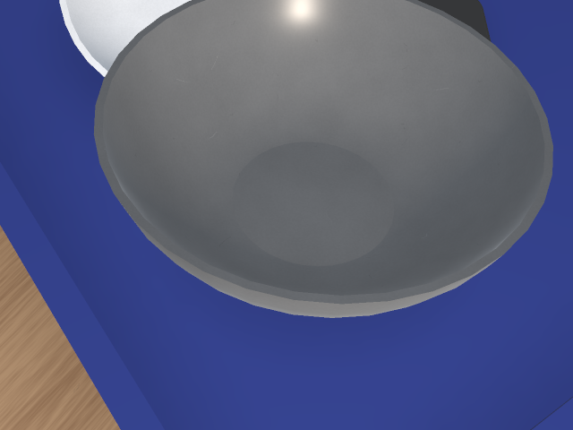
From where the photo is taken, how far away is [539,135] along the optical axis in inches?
11.19

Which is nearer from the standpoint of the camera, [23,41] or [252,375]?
[252,375]

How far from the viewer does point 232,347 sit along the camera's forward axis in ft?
1.039

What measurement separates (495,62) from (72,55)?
0.666ft

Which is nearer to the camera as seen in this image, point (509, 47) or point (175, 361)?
point (175, 361)

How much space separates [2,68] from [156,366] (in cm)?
17.2

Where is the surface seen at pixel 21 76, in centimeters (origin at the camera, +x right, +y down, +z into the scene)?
(-12.8, -6.7, 37.8)

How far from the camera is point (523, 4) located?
1.335ft

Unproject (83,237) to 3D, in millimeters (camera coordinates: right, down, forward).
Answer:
(-88, 10, 338)

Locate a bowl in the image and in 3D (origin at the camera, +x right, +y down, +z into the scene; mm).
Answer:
(323, 150), at (16, -28, 339)

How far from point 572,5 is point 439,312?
0.190 m

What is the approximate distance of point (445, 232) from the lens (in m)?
0.302

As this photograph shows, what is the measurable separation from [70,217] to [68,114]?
55 mm

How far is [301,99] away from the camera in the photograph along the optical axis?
34.7 centimetres

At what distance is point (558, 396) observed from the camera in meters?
0.310

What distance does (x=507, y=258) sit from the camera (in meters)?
0.338

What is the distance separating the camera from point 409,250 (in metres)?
0.304
